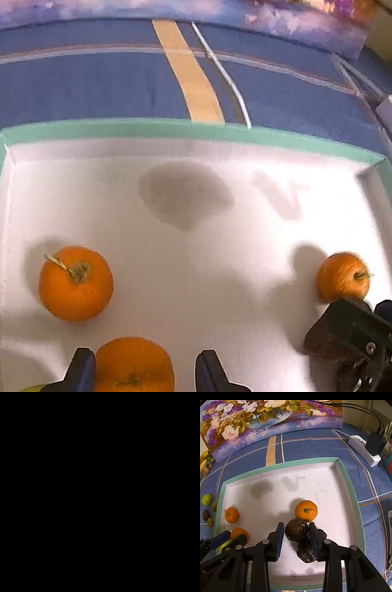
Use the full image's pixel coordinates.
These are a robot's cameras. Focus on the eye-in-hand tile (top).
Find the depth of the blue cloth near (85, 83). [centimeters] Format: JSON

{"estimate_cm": 22.6}

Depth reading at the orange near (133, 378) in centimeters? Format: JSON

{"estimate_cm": 10.8}

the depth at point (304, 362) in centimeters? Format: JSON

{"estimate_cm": 16.3}

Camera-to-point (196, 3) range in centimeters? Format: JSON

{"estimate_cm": 30.9}

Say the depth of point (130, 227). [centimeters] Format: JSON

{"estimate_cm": 17.6}

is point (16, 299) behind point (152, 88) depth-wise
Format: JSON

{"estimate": false}

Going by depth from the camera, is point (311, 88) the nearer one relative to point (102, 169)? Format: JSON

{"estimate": false}

